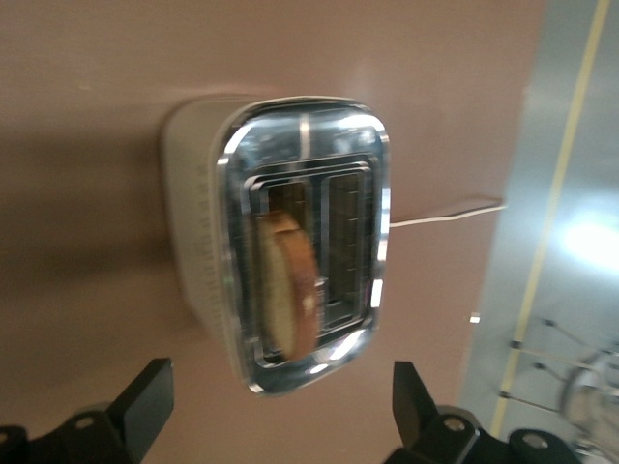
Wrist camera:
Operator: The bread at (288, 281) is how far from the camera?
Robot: 24.8cm
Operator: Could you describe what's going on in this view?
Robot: A toaster with a shiny metal top and a pale body stands on a brown surface, with a slice of bread sticking out of one of its slots. Two black gripper fingers reach in from the bottom edge, and a white cord runs off to the right. Beyond the surface is a grey floor with a yellow stripe and a bright patch of reflected light.
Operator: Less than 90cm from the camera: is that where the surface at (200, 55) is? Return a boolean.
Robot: True
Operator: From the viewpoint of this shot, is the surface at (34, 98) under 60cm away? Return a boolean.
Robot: True
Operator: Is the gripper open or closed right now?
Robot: The gripper is open, with a wide gap between its two black fingers.
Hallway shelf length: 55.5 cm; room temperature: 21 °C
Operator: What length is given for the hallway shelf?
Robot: 55.5 cm
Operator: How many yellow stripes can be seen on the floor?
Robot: Just one
